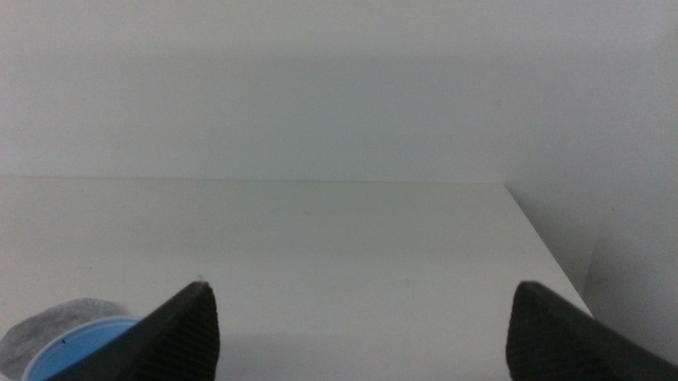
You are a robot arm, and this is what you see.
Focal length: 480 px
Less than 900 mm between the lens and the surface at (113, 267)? Yes.
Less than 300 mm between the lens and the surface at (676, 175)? No.
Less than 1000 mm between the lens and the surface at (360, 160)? Yes.
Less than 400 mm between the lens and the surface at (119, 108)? No.
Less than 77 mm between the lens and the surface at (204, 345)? No.
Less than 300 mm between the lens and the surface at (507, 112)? No.
